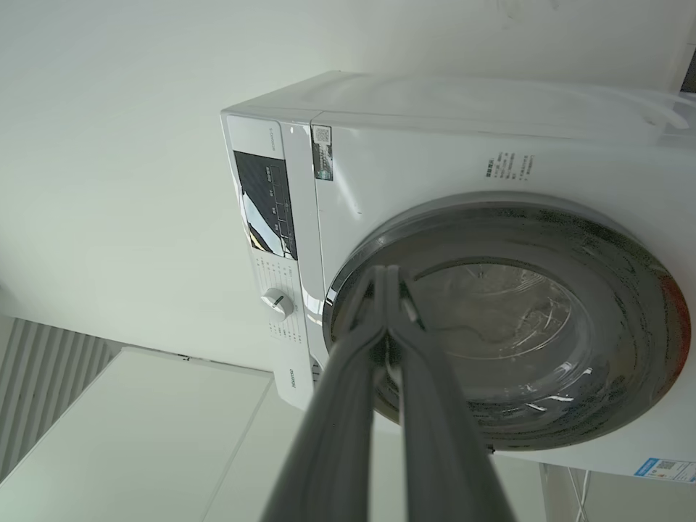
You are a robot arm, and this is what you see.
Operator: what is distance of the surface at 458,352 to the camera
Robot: approximately 60.7 centimetres
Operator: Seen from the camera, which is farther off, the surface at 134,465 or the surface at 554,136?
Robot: the surface at 134,465
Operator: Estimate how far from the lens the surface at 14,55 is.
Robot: approximately 116.0 centimetres
